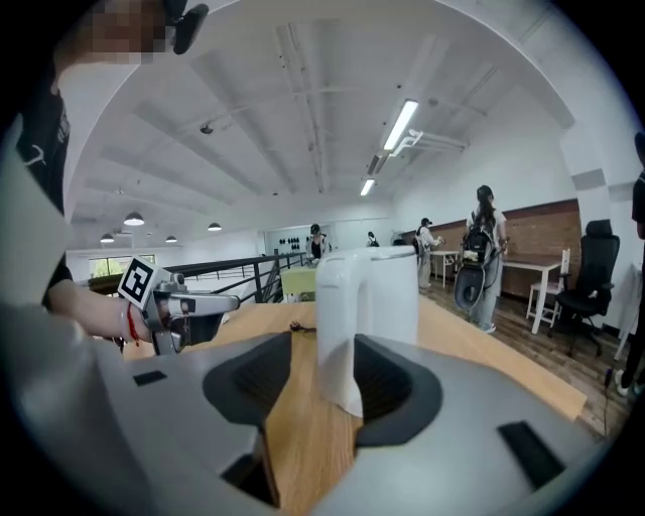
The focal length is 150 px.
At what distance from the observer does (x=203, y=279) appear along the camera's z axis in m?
6.87

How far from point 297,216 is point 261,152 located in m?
3.28

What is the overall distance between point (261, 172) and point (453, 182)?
5.65 meters

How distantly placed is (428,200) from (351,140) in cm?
276.2

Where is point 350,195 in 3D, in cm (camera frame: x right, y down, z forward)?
(111.8, -279.1, 626.8)

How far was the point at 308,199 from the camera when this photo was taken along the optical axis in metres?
6.31

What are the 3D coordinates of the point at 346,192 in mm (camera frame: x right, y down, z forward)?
(943, -2880, 6266)

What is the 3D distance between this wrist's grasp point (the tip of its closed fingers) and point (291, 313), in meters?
0.67

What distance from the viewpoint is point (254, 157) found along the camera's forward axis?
12.152 ft

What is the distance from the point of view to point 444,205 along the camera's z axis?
317.0 centimetres

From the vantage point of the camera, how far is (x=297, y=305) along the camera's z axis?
2.696ft

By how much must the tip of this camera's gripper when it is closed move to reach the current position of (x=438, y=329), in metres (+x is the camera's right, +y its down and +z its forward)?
(0.405, 0.191, 0.321)

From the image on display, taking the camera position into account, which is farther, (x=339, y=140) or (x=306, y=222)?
(x=306, y=222)

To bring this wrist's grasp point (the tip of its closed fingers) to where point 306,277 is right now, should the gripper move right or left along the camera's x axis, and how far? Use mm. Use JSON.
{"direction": "left", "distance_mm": 263}

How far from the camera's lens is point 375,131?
274.4 cm

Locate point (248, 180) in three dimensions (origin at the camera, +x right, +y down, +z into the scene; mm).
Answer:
(-2879, -2963, 5031)

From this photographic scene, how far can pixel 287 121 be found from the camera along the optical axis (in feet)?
8.05

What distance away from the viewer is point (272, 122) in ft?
7.97

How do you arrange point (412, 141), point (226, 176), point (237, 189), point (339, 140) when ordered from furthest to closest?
point (237, 189)
point (226, 176)
point (339, 140)
point (412, 141)

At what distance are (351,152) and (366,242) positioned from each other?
3.66 metres

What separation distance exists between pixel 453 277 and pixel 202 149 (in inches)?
278.11

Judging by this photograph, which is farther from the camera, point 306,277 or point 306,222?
point 306,222

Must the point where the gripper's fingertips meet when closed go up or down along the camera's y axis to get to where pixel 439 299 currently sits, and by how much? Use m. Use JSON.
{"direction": "down", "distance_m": 0.713}

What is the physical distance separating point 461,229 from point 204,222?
32.816 ft

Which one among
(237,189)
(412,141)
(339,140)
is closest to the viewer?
(412,141)

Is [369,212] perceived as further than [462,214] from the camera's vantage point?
Yes

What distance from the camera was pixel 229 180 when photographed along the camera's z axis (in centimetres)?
457.4
